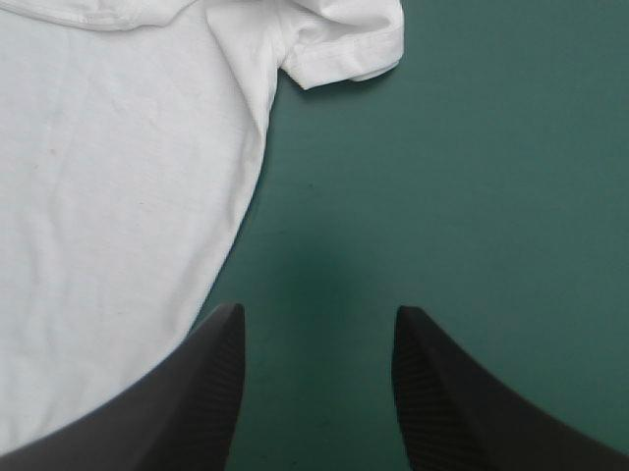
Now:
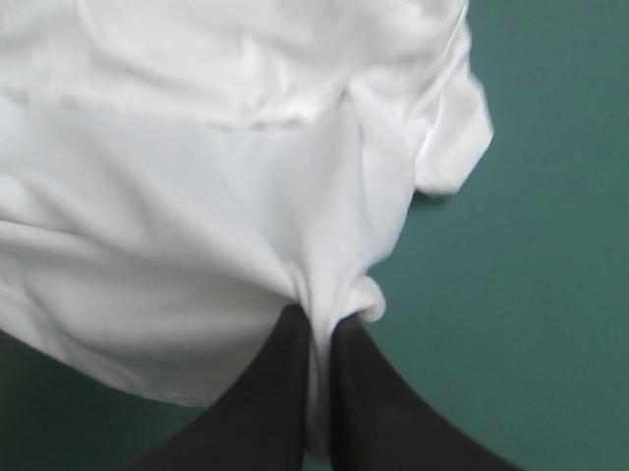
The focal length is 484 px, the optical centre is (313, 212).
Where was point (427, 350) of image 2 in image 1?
[363, 320]
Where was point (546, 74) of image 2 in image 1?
out of view
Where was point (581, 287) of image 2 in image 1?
[548, 229]
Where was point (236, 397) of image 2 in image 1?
on the gripper
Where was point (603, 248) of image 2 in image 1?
[579, 179]
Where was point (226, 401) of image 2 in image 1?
on the gripper
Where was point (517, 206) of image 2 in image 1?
[471, 136]
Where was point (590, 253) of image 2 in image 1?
[561, 187]
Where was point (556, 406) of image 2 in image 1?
[513, 367]
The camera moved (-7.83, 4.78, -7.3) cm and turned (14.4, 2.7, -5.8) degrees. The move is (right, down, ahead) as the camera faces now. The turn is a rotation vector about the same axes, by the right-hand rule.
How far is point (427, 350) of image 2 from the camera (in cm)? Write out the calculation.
In image 1: (363, 320)
Lens distortion: small
Without the rotation = (363, 320) rotated by (-14.4, -2.7, 5.8) degrees = (325, 462)
Parallax in y = 462 - 350 = 112 px
Pixels from centre = 462 - 212 = 250 px
Depth = (focal length * move down - pixels from centre * move ahead) / parallax = (484 * 4.78 - 250 * (-7.3)) / 112 = (2313.52 - (-1825)) / 112 = 4138.52 / 112 = 37.0 cm
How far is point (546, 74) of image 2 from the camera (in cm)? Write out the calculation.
In image 1: out of view, so can't triangulate
Depth by eye: about 43.8 cm
